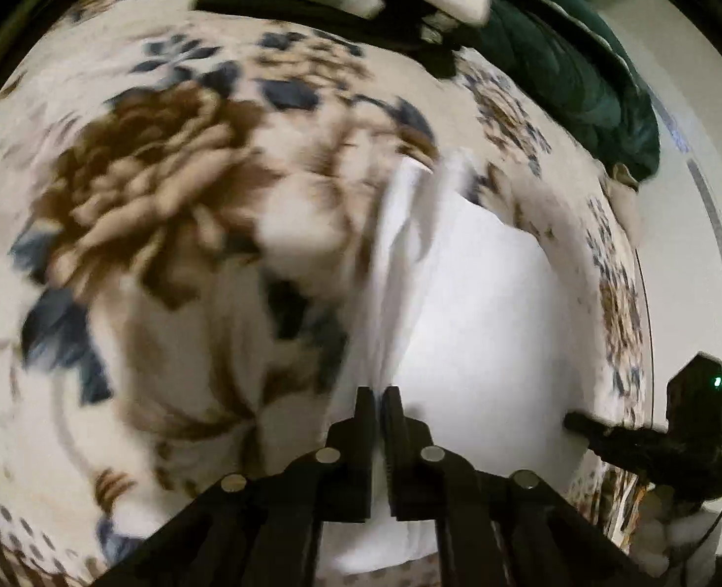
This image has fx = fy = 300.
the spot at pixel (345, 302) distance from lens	6.5 in.
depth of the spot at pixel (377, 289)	6.5 in.
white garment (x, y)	(475, 296)
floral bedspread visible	Yes.
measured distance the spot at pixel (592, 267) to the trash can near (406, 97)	Not visible.
